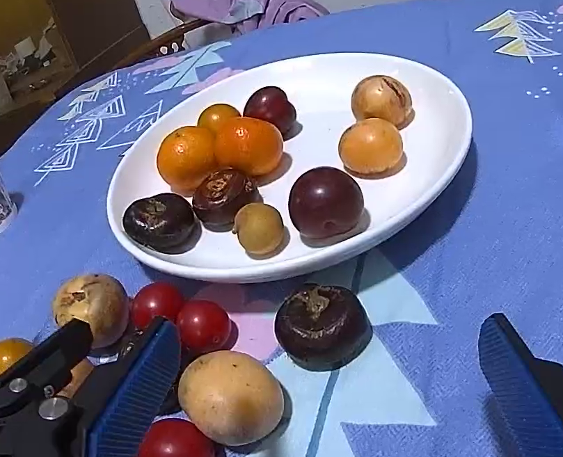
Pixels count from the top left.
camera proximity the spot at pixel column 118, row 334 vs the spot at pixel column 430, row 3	The spot at pixel column 118, row 334
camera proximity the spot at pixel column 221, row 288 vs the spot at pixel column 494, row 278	The spot at pixel column 494, row 278
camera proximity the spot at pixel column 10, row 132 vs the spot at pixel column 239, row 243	The spot at pixel column 239, row 243
